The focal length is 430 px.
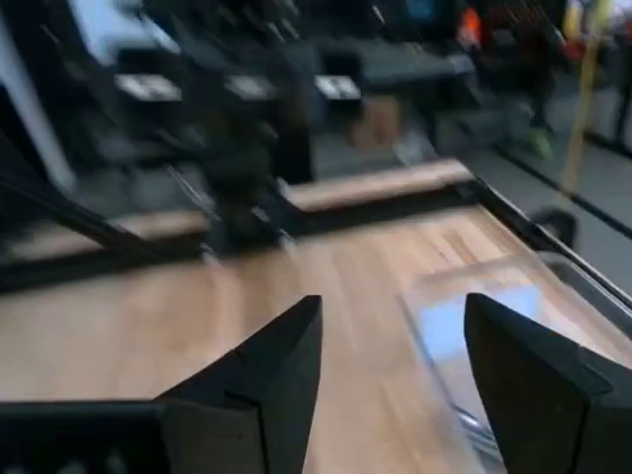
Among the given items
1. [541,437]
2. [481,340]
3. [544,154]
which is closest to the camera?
[541,437]

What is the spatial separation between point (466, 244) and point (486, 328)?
49.3cm

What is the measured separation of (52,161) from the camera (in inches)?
127.65

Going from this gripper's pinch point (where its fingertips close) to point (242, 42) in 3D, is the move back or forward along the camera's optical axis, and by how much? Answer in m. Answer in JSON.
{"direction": "forward", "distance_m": 0.194}

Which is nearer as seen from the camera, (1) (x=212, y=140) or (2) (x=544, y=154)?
(1) (x=212, y=140)

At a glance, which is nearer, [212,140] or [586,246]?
[212,140]

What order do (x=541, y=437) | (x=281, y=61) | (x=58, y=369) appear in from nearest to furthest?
(x=541, y=437), (x=281, y=61), (x=58, y=369)

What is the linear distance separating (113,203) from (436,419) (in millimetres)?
2923

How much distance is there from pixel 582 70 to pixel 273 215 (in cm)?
227.6

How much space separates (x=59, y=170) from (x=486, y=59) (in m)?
3.01

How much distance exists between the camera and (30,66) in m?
2.99

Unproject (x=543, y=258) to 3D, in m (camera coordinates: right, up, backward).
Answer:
(0.279, -0.027, -0.497)

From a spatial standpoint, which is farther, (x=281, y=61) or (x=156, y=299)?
(x=156, y=299)

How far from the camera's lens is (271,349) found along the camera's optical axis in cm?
7.3

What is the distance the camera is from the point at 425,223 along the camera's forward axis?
0.61m

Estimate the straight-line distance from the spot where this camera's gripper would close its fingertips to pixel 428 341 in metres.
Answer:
0.34

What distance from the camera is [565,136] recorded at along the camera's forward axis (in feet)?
9.59

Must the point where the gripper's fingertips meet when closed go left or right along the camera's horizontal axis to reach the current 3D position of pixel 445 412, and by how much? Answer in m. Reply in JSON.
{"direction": "right", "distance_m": 0.088}

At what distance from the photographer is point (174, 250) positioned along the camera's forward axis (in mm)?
608

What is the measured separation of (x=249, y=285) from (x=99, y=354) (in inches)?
6.89

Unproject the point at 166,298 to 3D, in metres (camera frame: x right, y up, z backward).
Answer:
(-0.182, -0.075, -0.545)

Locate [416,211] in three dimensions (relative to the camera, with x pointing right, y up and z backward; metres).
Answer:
(0.152, 0.039, -0.629)

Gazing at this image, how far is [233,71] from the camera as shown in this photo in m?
0.30

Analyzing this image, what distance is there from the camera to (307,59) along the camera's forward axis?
304 mm

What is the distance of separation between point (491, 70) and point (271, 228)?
188.9 centimetres

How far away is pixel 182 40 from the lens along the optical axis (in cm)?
30.5

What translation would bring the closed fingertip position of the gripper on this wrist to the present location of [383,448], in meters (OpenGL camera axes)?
(0.032, -0.149, -0.225)
